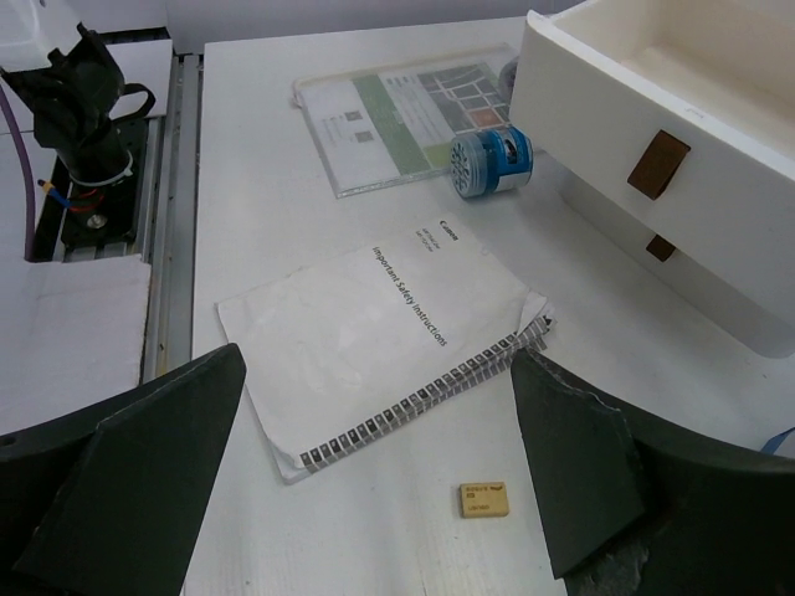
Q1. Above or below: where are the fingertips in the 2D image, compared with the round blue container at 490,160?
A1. below

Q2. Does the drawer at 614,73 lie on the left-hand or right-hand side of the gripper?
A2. right

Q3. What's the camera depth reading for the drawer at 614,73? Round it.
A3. 28 centimetres

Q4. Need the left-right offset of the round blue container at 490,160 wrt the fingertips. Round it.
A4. 10 centimetres right

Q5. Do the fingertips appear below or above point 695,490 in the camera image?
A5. above

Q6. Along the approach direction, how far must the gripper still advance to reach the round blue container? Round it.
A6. 34 centimetres

